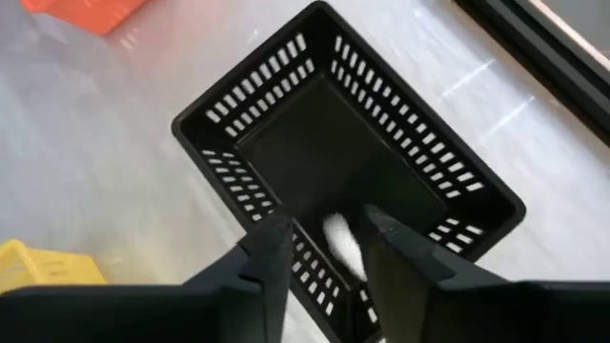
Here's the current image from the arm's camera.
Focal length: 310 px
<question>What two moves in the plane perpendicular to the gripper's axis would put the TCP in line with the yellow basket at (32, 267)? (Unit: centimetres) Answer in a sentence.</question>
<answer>To center the yellow basket at (32, 267) on the tool axis, the gripper moves 15.8 centimetres left and 5.2 centimetres down.</answer>
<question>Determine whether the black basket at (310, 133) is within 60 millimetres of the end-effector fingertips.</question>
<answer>no</answer>
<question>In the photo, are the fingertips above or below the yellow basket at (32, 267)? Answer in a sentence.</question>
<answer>The fingertips appear above the yellow basket at (32, 267) in the photo.</answer>
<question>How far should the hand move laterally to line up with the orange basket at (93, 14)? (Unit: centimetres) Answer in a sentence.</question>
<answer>With respect to the gripper tips, the lateral displacement of the orange basket at (93, 14) is 16.2 centimetres left.</answer>
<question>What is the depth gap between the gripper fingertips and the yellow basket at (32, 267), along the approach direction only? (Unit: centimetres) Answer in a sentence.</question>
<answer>The approach-axis offset between the TCP and the yellow basket at (32, 267) is 4.2 centimetres.</answer>
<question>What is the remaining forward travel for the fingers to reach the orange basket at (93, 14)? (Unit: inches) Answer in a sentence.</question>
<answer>Projected onto the approach axis, the distance from the fingertips to the orange basket at (93, 14) comes to 6.0 inches.</answer>
